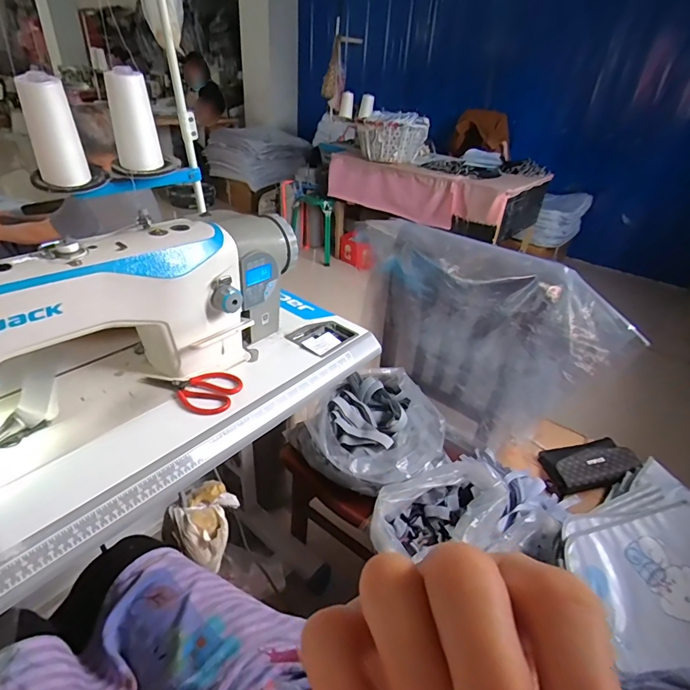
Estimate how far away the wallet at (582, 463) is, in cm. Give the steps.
Opposite edges: (547, 480), (640, 461)
Actual span across the view ≈ 23.5 cm
Span in the image = √((640 - 547)² + (480 - 461)²) = 95 px
Focal length ≈ 420 px
Distance from the camera = focal length · actual span / span in the image = 420 · 23.5 / 95 = 103.9 cm
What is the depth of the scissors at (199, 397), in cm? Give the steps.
Opposite edges: (146, 381), (238, 377)
Actual span across the view ≈ 14.8 cm
Span in the image = √((238 - 146)² + (381 - 377)²) = 92 px
Distance from the camera = focal length · actual span / span in the image = 420 · 14.8 / 92 = 67.6 cm
